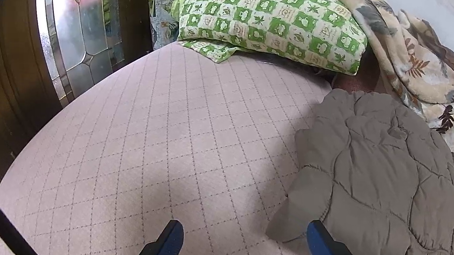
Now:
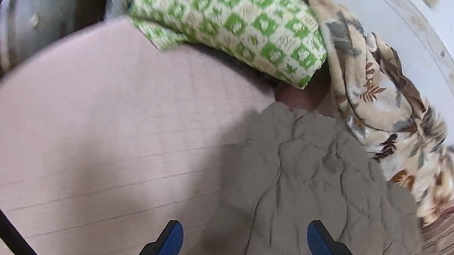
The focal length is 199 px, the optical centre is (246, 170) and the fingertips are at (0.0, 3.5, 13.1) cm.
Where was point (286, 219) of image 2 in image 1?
[364, 175]
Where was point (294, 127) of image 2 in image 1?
[356, 108]
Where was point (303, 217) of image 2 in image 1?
[379, 173]
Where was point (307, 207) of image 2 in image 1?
[381, 166]
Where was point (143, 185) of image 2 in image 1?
[224, 171]
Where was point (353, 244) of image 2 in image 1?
[428, 202]
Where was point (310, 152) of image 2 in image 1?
[374, 124]
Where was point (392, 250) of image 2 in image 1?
out of view
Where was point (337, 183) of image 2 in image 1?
[404, 146]
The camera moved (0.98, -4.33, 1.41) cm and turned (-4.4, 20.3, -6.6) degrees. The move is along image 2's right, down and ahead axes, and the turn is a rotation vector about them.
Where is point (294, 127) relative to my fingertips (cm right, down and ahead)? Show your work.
In image 1: (356, 108)
Lens distortion: too large to triangulate
Depth by eye ≈ 28.9 cm
Right of the camera ≈ 7.3 cm
Down from the camera ≈ -6.4 cm
Offset = (right, down, depth) - fingertips = (7.3, -6.4, 28.9) - (0.0, 3.5, 13.1) = (7.3, -9.9, 15.8) cm
Between the fingers? no
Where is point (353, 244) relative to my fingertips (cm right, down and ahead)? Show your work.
In image 1: (428, 202)
Lens distortion: large, but it has little effect on this depth
With the camera's turn undone = (428, 202) rotated by (4.4, -20.3, 6.6) degrees = (323, 194)
Disparity in y = 194 - 244 = -50 px
Pixels from centre = 194 - 170 = 24 px
Depth = (focal length × move down - pixels from centre × move ahead) / disparity = (199 × (-4.33) - 24 × 1.41) / (-50) = (-861.67 - 33.84) / (-50) = -895.51 / (-50) = 17.9 cm
Right of the camera ≈ 11.5 cm
Down from the camera ≈ 7.9 cm
Offset = (right, down, depth) - fingertips = (11.5, 7.9, 17.9) - (0.0, 3.5, 13.1) = (11.5, 4.4, 4.8) cm
Between the fingers? no
